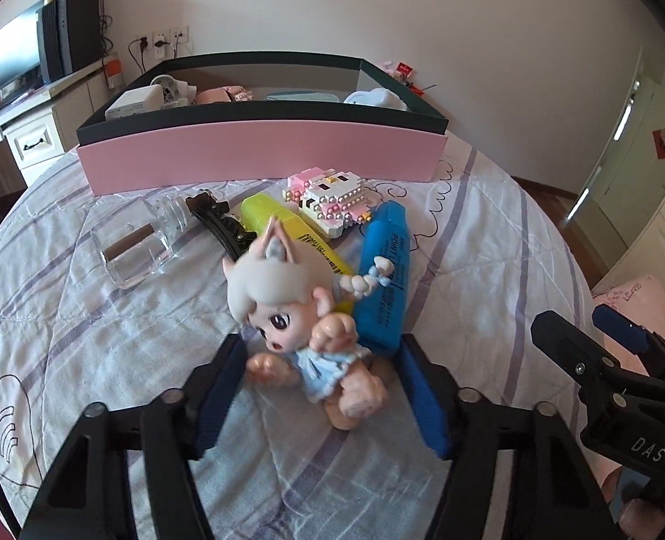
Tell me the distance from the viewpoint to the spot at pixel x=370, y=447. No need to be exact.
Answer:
10 centimetres
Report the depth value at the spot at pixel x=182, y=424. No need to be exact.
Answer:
6 centimetres
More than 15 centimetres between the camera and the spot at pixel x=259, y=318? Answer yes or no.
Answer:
no
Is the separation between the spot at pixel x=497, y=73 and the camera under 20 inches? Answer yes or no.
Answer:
no
